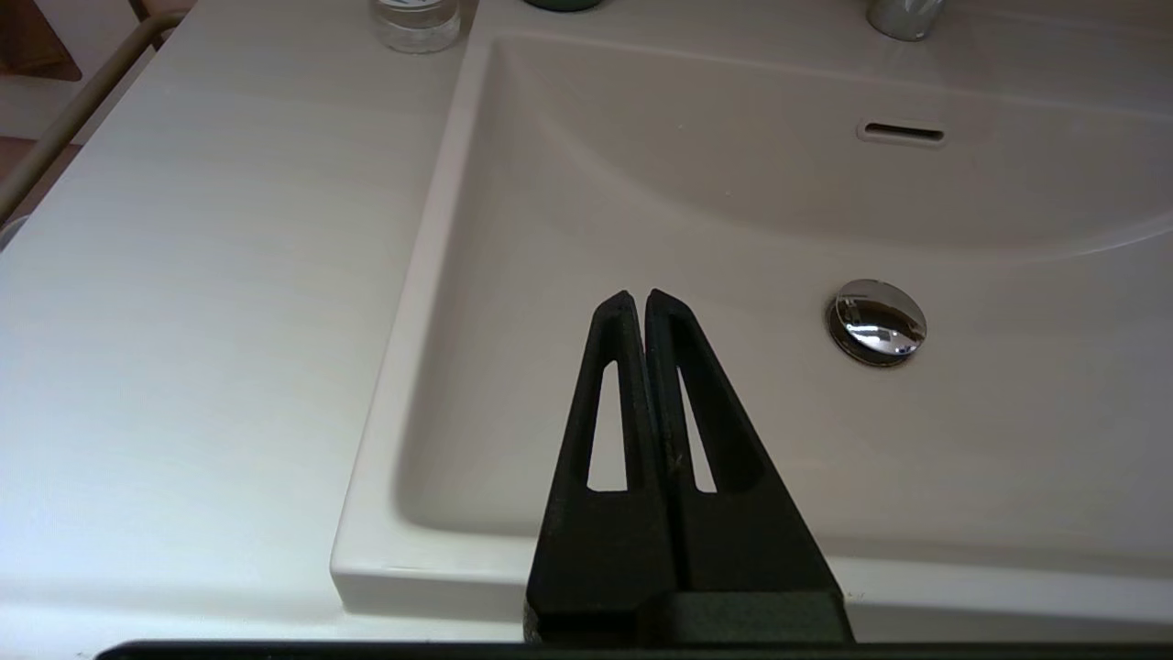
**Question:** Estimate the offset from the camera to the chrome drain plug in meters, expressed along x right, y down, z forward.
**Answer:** (0.210, -0.008, 0.428)

